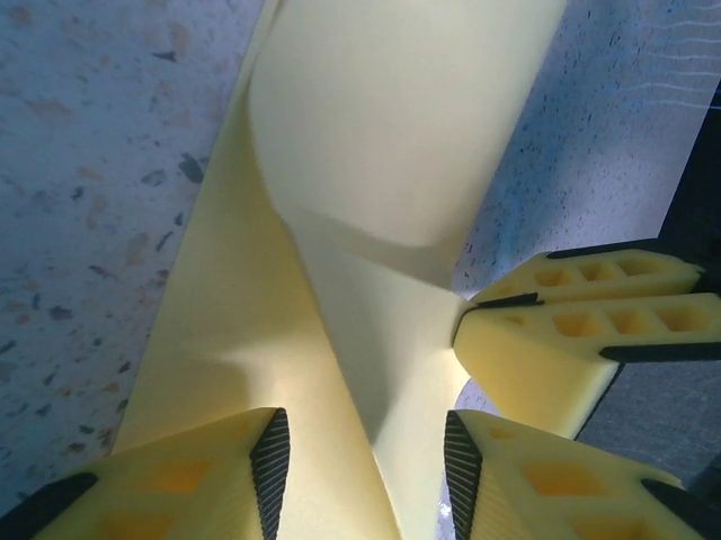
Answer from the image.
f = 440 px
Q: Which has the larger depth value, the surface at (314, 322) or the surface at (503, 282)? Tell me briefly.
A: I'd go with the surface at (503, 282).
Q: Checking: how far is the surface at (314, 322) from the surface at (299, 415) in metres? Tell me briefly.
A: About 0.026 m apart.
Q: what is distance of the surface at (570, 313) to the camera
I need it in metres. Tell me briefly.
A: Looks like 0.112 m.
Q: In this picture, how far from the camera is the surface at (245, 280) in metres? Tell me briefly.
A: About 0.083 m from the camera.
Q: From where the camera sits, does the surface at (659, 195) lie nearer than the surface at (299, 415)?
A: No.
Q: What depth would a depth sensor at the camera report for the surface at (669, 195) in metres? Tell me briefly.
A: Depth: 0.471 m.
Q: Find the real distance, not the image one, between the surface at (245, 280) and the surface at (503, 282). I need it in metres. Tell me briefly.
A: Close to 0.080 m.
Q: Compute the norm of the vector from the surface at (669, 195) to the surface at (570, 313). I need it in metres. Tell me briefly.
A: About 0.466 m.
